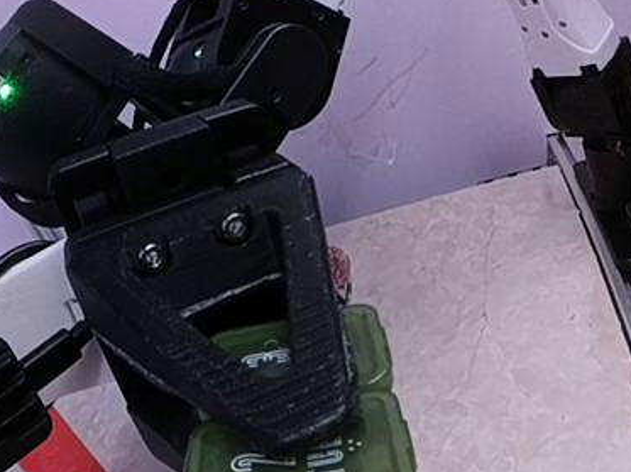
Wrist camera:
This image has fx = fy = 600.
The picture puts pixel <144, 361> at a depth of 119 mm.
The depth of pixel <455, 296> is 480 mm.
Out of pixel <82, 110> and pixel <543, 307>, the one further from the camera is pixel <543, 307>.
